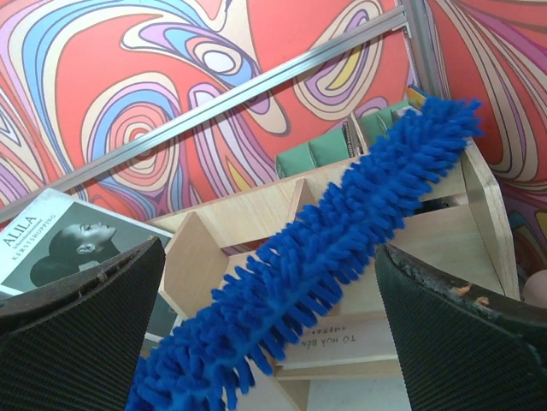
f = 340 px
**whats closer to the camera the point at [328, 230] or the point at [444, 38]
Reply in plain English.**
Looking at the point at [328, 230] and the point at [444, 38], the camera sits closer to the point at [328, 230].

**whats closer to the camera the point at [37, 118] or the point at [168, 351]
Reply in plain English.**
Looking at the point at [37, 118] and the point at [168, 351], the camera sits closer to the point at [168, 351].

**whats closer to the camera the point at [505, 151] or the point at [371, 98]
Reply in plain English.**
Looking at the point at [505, 151] and the point at [371, 98], the camera sits closer to the point at [505, 151].

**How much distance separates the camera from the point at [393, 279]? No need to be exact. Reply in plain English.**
The point at [393, 279] appears at a camera distance of 13 cm.

